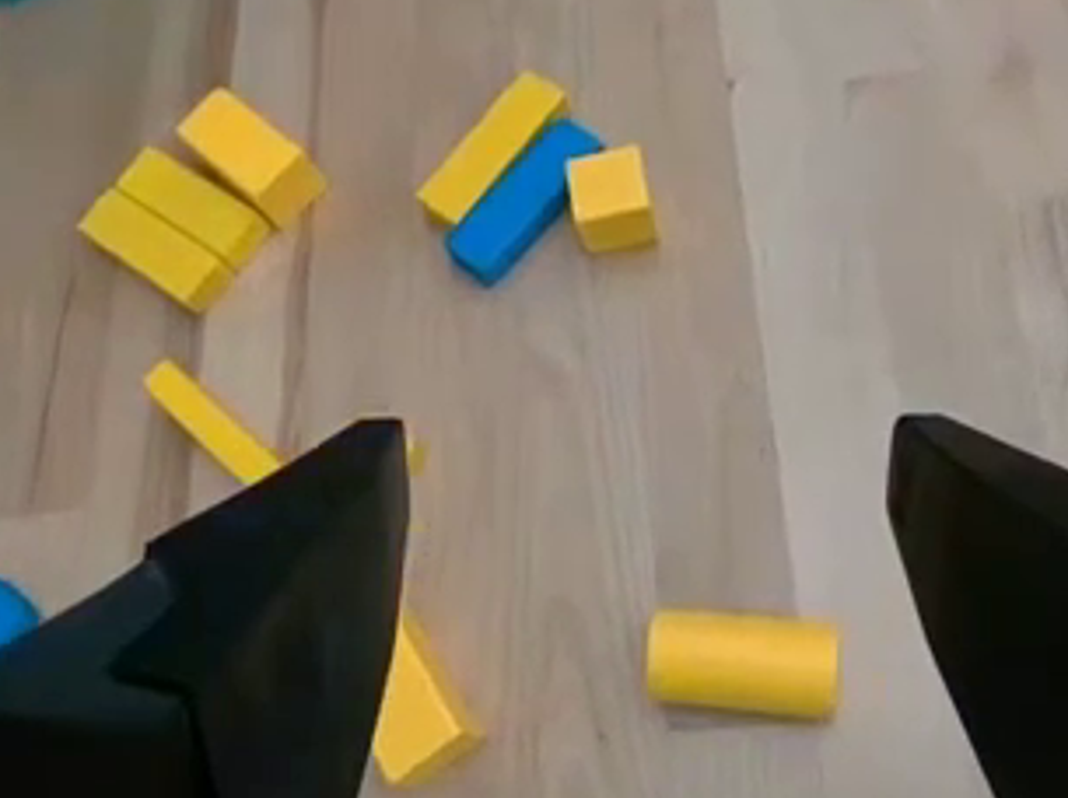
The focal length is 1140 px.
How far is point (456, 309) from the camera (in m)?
0.467
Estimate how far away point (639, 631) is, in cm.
39.7
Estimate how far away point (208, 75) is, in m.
0.553
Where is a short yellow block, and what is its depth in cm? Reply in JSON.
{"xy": [141, 243], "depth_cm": 49.8}
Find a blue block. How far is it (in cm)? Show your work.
Pixel: (523, 201)
Edges: (463, 269), (587, 132)
Span in the image = √((587 - 463)² + (269 - 132)²) = 185 px
True span ≈ 7.9 cm
Depth = focal length · true span / span in the image = 1140 · 7.9 / 185 = 48.7 cm
